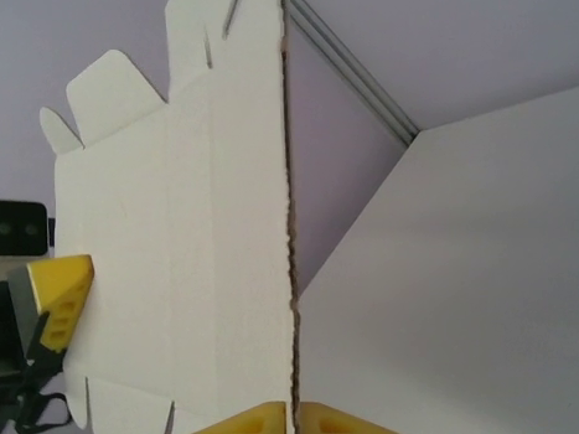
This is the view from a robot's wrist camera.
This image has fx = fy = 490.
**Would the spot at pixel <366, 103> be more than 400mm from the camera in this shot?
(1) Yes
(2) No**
1

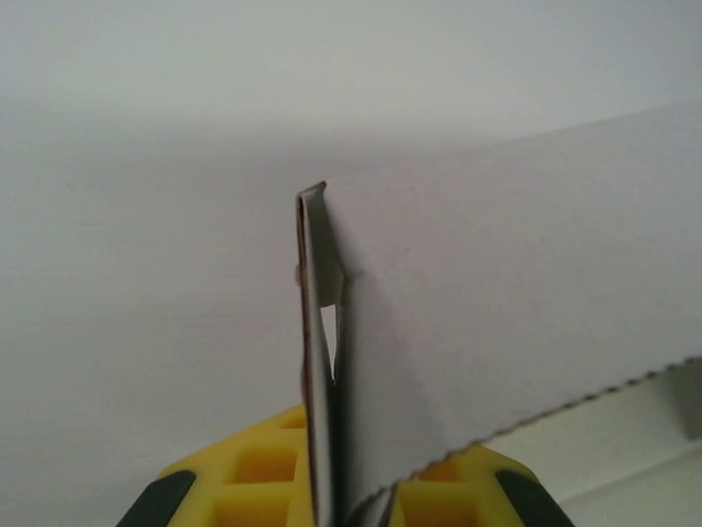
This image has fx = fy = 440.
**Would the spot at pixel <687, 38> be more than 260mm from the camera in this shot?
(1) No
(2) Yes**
2

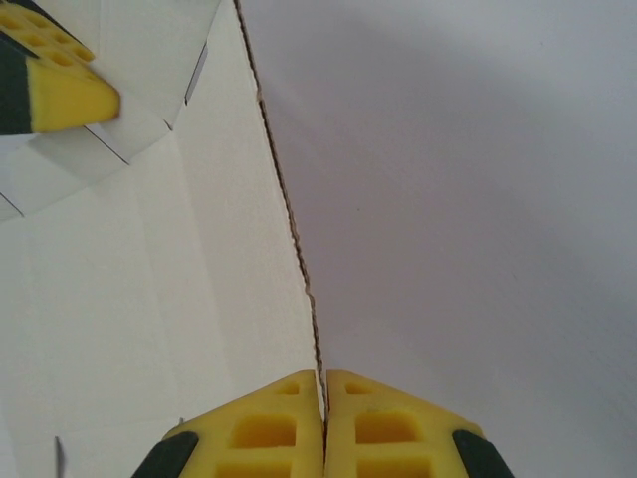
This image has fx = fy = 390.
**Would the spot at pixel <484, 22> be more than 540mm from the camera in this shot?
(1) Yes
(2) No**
2

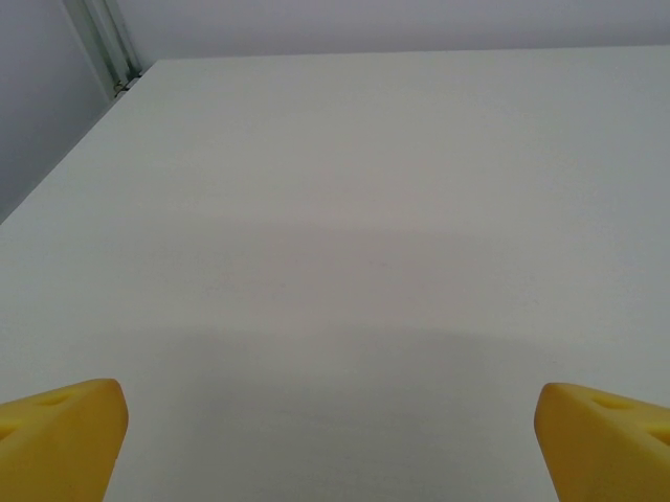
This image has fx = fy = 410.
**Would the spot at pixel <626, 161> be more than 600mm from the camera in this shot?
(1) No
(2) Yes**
1

